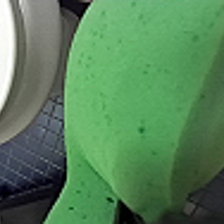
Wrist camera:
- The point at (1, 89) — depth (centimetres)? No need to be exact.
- approximately 20 cm
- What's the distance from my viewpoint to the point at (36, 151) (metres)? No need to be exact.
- approximately 0.72 m
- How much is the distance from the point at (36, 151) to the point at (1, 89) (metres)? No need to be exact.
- approximately 0.56 m
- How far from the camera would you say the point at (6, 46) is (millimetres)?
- approximately 188 mm
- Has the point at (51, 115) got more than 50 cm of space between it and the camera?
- yes
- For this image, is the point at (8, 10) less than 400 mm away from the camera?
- yes
